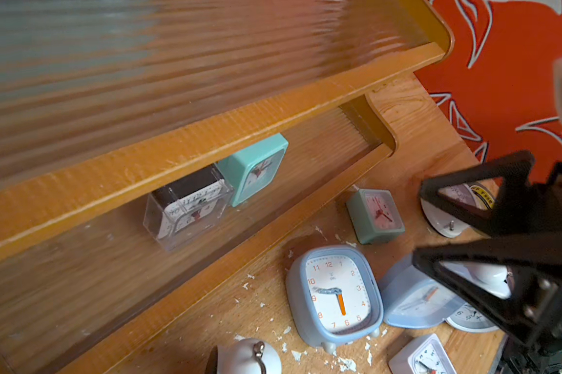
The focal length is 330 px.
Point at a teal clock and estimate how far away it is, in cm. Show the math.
Position in the image: (373, 212)
Edge pixels: (366, 189), (384, 241)
Apparent size = √((384 - 366)² + (241 - 189)²) = 55 px
True size ≈ 6.7 cm
Depth = focal length × true size / apparent size = 330 × 6.7 / 55 = 40.2 cm
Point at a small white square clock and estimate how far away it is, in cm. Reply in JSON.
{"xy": [422, 368], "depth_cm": 35.1}
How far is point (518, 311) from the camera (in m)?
0.21
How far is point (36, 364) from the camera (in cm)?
21.8
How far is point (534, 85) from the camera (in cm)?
66.6
